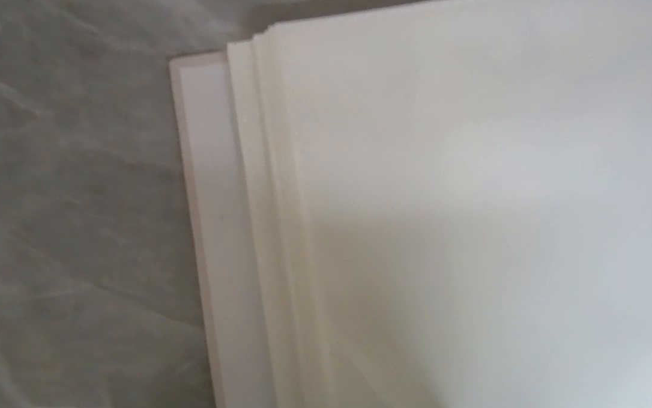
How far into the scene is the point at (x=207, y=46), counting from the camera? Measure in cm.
around 10.8 cm

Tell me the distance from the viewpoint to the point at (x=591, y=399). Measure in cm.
around 9.9 cm

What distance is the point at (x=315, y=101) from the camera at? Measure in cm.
around 10.8 cm

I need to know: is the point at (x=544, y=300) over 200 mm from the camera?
no

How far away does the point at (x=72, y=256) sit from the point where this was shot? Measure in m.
around 0.098 m

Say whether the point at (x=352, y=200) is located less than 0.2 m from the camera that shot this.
yes

